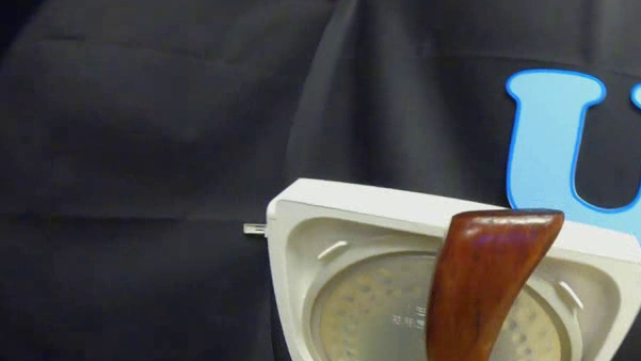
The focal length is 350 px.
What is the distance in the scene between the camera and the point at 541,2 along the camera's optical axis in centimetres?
45.3

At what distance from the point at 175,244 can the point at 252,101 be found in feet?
1.47

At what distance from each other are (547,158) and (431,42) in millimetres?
350

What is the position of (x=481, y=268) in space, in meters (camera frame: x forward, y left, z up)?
(0.070, -0.037, -0.023)

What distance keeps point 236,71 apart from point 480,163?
656 millimetres

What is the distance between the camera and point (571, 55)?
0.41 meters

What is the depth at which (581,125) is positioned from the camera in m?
0.40

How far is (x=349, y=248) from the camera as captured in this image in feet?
0.62

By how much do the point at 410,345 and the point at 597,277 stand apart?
0.13 meters

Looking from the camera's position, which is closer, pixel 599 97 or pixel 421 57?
pixel 599 97

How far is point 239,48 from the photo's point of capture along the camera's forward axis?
0.83 meters

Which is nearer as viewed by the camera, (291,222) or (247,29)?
(291,222)

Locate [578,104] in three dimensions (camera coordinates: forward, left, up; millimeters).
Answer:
(398, -369, 150)

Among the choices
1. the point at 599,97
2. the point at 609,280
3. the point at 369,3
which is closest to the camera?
the point at 609,280

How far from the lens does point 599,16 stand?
0.37m

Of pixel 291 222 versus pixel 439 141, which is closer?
pixel 291 222

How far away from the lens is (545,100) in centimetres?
44.1

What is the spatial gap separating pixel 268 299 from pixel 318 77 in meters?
0.59

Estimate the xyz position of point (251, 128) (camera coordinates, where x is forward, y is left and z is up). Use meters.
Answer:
(0.842, 0.181, 0.146)

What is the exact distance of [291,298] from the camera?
0.21 metres

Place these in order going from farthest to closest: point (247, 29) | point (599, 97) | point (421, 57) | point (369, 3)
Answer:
point (247, 29), point (369, 3), point (421, 57), point (599, 97)

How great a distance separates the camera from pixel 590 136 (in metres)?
0.38

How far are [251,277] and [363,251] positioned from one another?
693mm
